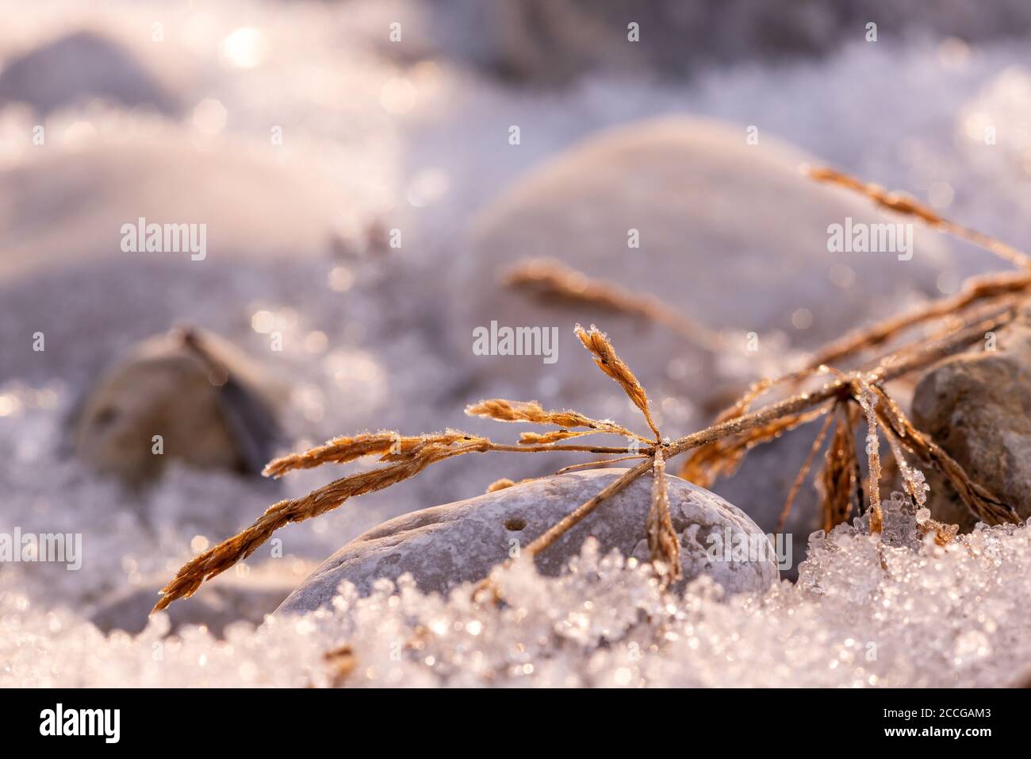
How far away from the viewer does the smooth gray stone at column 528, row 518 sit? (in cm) 19.9 centimeters
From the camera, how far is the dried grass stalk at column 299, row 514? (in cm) 19.4 centimeters
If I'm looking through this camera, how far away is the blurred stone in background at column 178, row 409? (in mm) 314 millimeters
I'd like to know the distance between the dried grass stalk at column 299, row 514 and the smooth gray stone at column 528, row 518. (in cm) 3.0 centimeters
